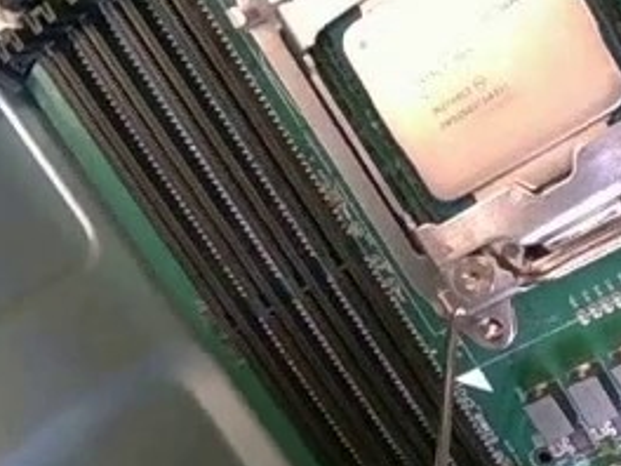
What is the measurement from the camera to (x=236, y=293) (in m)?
0.215

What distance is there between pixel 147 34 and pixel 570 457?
5.01 inches

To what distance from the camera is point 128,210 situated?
221 mm

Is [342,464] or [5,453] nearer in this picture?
[5,453]

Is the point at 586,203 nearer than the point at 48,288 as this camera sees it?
Yes

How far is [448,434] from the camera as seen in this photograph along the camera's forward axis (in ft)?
0.644

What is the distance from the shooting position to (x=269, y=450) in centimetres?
22.8

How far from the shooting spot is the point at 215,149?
0.668 feet

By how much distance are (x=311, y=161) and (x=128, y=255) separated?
0.168ft

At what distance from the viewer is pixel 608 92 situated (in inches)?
6.52

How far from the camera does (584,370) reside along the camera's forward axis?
0.188 metres

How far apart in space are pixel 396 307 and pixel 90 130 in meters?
0.076

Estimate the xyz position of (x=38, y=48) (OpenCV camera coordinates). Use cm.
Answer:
(-5.6, -3.8, 20.8)

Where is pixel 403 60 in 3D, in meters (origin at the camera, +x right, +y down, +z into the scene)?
(0.018, -0.032, 0.178)

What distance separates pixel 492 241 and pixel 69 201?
95mm

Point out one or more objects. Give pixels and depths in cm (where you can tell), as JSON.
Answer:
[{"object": "cpu", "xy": [459, 52], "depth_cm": 17.4}, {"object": "thin steel wire lever", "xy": [441, 453]}, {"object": "bright steel retention bracket", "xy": [615, 203], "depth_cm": 17.2}]

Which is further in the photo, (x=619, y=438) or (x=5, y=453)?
(x=619, y=438)

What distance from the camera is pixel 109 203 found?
0.727 ft
